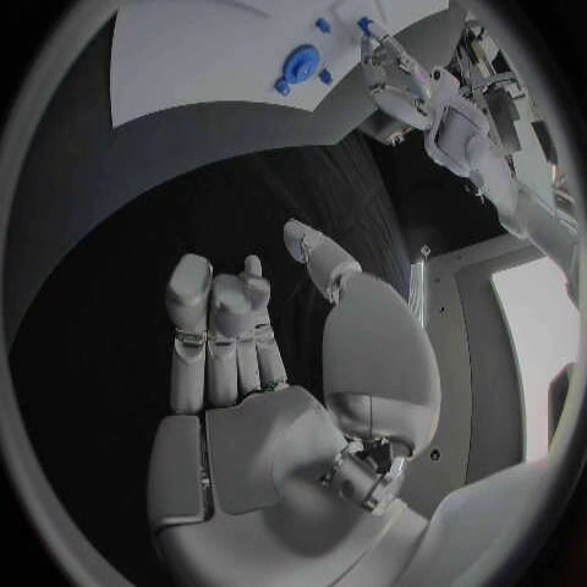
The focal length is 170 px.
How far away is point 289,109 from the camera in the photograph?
0.27 meters

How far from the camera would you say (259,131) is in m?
0.29

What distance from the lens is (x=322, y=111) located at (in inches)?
13.34

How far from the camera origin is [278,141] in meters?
0.38

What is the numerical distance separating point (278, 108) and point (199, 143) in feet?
0.53

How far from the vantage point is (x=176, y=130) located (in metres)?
0.15

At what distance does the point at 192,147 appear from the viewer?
0.656 ft

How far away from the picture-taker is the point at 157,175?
18.6 centimetres

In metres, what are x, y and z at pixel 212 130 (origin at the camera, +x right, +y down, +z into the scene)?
(-0.123, -0.208, 0.198)

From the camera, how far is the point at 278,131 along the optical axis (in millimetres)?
329

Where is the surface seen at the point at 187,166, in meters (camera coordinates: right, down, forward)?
(-0.182, -0.182, 0.231)
